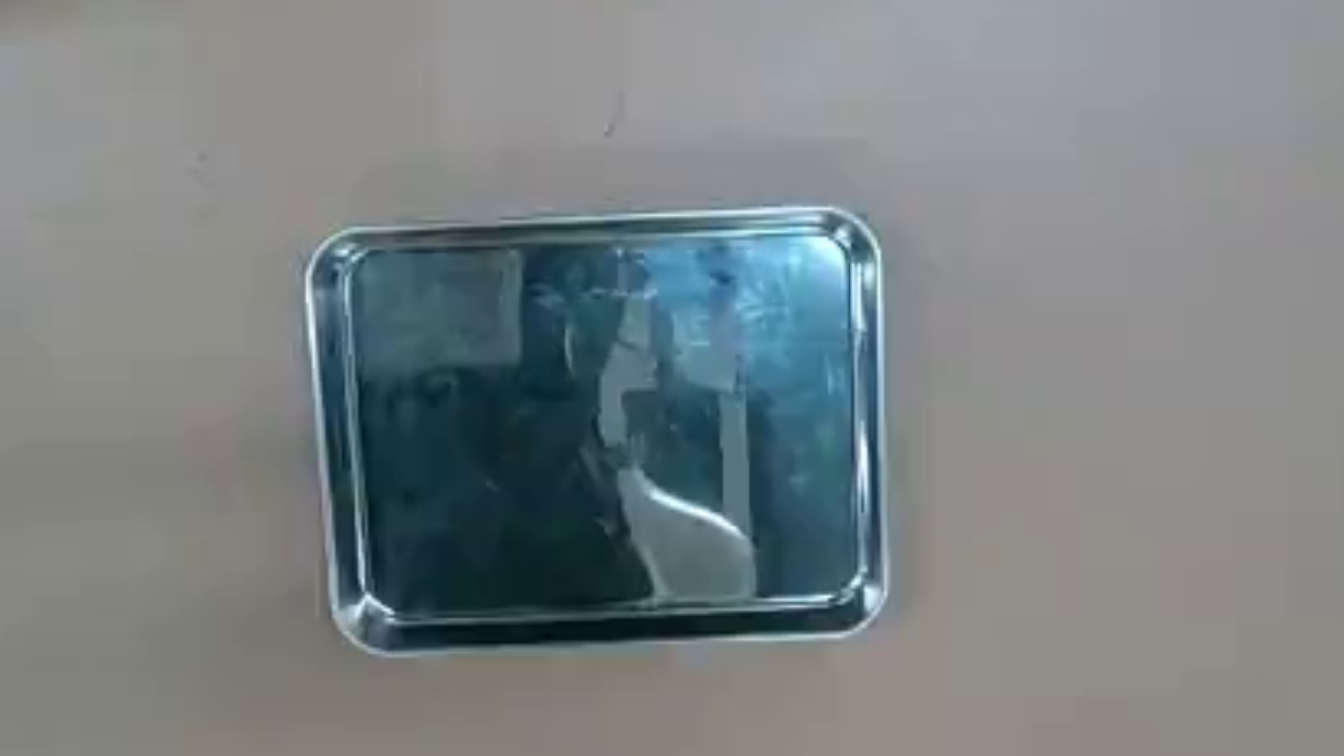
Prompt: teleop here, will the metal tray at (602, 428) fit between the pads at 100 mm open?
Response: Nope

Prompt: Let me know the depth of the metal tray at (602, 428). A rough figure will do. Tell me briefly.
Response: Maybe 607 mm.

